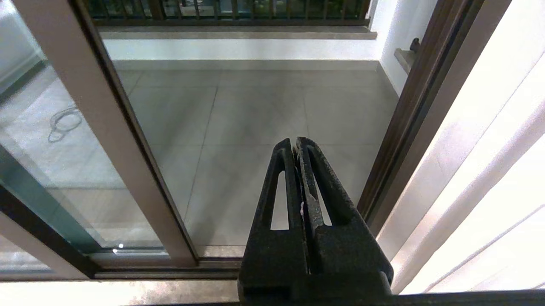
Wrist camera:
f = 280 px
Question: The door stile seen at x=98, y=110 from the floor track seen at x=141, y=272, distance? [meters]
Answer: 0.758 m

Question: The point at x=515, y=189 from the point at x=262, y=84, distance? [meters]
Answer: 1.633 m

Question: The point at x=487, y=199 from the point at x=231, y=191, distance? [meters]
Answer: 1.025 m

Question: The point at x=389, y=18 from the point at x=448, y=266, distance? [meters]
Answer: 1.796 m

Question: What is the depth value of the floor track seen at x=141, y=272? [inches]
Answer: 39.4 in

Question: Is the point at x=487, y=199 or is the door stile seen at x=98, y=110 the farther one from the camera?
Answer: the door stile seen at x=98, y=110

